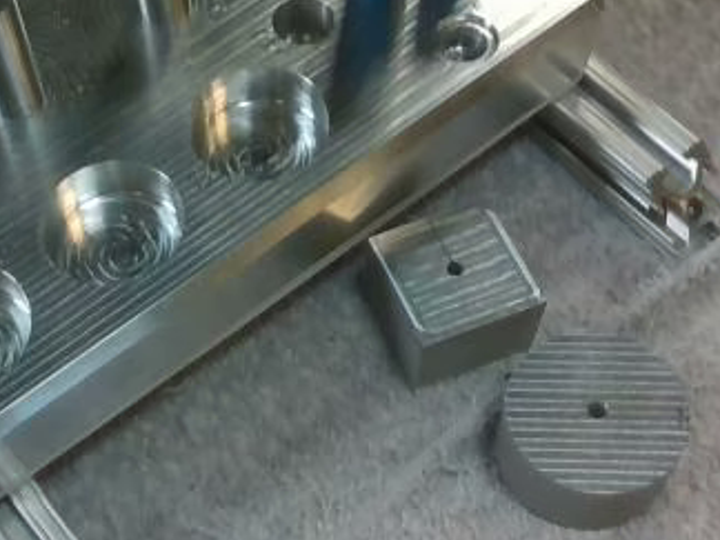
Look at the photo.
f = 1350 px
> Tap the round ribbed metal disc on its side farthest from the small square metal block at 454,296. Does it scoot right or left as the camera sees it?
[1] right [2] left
2
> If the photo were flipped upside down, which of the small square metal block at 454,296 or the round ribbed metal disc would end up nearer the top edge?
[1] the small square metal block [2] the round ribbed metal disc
2
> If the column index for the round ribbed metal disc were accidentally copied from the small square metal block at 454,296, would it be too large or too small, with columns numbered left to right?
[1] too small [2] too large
1
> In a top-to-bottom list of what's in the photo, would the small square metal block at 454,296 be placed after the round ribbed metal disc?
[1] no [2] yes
1
